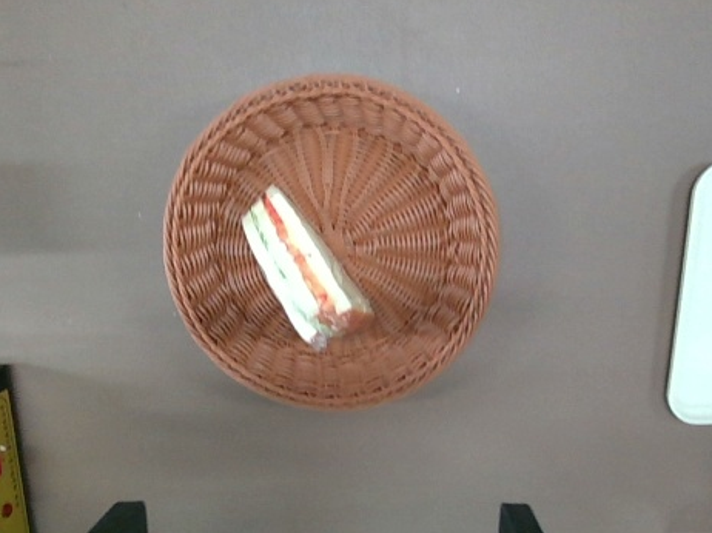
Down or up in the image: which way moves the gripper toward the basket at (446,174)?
Up.

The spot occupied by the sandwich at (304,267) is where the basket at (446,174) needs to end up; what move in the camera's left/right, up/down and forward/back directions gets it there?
Left: 12.1 cm / down: 8.6 cm / back: 4.2 cm.

